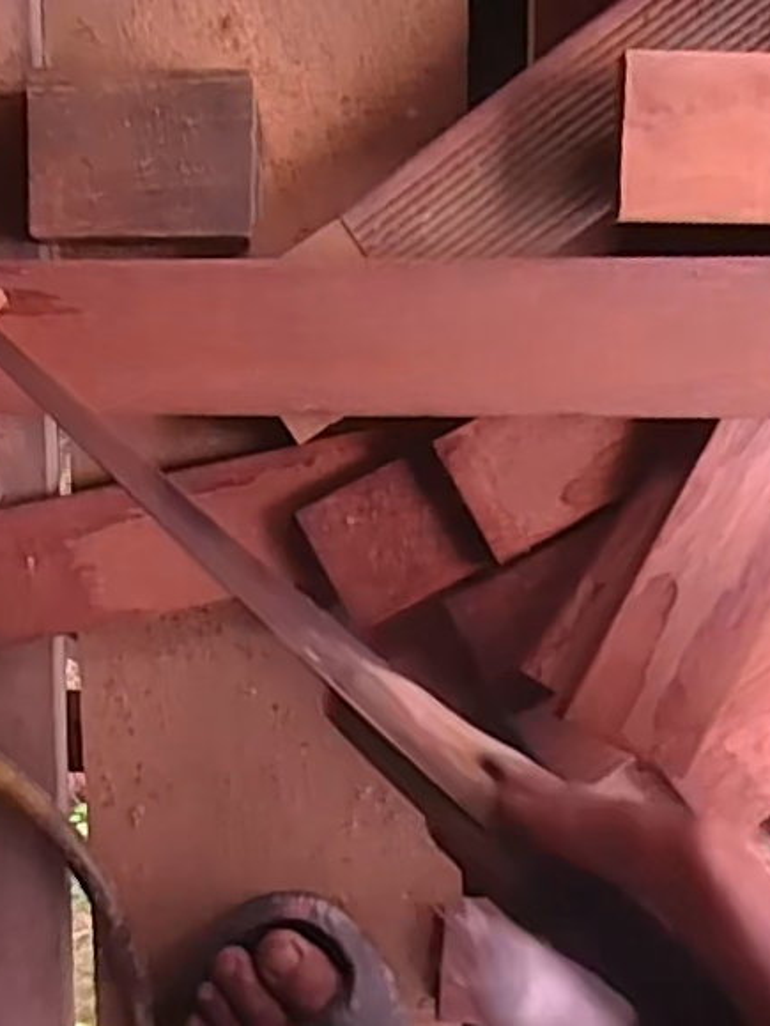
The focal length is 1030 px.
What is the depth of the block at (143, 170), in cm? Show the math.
Edge pixels: (27, 159), (258, 159)
True span ≈ 10.3 cm
Apparent span = 258 - 27 = 231 px
Distance = focal length × true span / apparent span = 1030 × 10.3 / 231 = 45.9 cm
